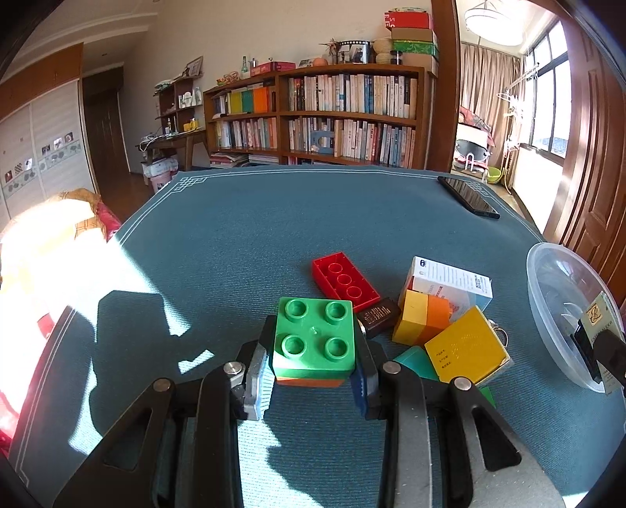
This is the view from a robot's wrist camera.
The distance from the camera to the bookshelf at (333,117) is 43.5 in.
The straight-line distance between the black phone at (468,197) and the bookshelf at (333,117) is 38.9 in.
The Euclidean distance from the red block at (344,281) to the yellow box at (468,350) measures 4.7 in.
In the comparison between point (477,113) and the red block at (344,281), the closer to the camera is the red block at (344,281).
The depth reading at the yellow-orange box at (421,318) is 6.2 in.
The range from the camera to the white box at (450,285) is 6.4 in.
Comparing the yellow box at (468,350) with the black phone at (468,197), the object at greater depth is the black phone.
